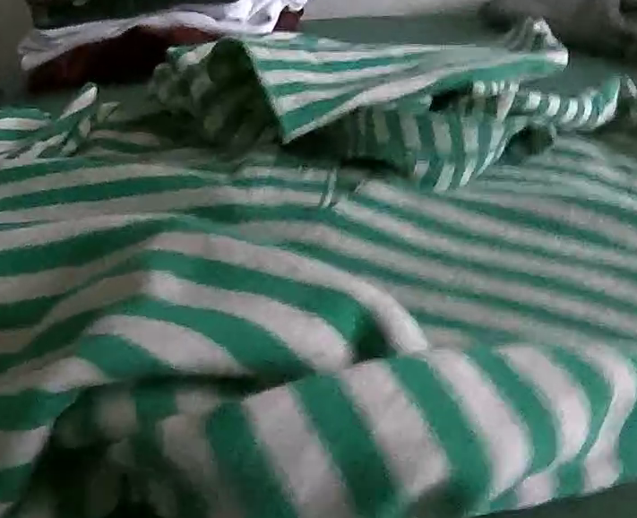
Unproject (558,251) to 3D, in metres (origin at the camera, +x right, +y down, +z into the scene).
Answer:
(0.098, -0.005, 0.262)

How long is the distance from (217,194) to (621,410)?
21.7 cm

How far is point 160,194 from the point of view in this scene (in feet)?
1.098

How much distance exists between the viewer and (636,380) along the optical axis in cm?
16.7

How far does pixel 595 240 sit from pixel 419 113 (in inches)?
4.13

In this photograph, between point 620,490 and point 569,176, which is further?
point 569,176

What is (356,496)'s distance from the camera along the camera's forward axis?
0.468 ft

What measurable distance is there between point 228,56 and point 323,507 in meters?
0.282

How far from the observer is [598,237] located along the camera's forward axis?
0.267m

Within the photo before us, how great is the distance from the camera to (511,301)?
9.34 inches

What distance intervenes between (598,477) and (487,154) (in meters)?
0.187

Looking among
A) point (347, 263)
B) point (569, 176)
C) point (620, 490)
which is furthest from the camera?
point (569, 176)

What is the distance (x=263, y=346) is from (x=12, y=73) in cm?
87.1

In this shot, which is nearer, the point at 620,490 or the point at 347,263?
the point at 620,490

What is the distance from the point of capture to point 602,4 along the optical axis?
526 mm

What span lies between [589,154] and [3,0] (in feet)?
2.654

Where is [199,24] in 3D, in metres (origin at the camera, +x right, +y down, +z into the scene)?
(-0.100, -0.205, 0.549)

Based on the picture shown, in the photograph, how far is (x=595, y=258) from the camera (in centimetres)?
25.6

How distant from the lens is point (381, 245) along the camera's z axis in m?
0.275

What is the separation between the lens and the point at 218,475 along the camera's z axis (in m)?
0.148

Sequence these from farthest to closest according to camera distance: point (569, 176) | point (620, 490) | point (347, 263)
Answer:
point (569, 176) > point (347, 263) > point (620, 490)

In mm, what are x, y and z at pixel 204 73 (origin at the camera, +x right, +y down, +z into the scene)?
(-65, -111, 380)
